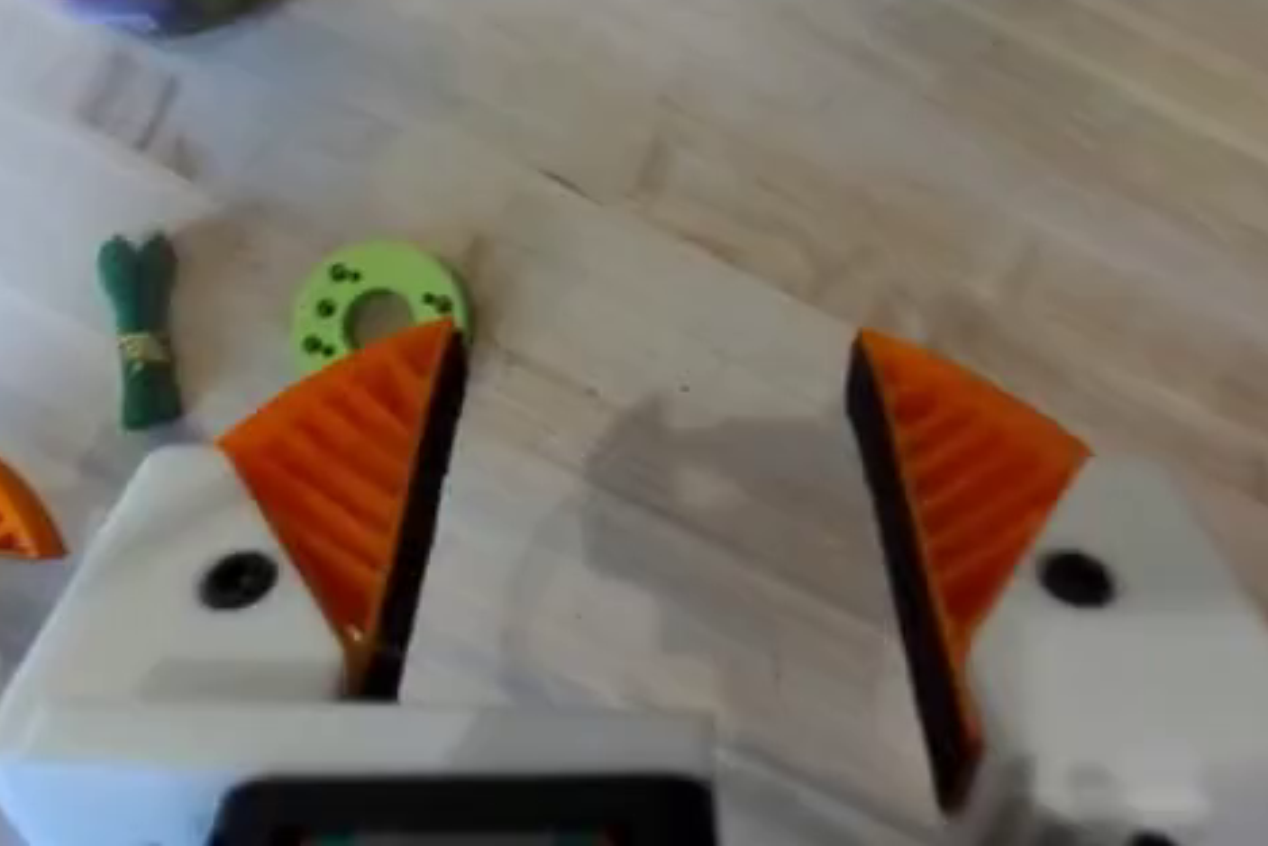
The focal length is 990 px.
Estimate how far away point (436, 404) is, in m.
0.18
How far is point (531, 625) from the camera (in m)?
0.51
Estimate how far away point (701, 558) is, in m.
0.51
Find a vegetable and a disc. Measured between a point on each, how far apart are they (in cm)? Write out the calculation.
Vegetable: pixel (141, 320), depth ≈ 50.7 cm
Disc: pixel (377, 301), depth ≈ 52.2 cm
Gap in the image plane ≈ 11.7 cm
Depth gap = 52.2 − 50.7 = 1.5 cm
Total distance = √(gap in the image plane² + depth gap²) = √(11.7² + 1.5²) = 11.8 cm
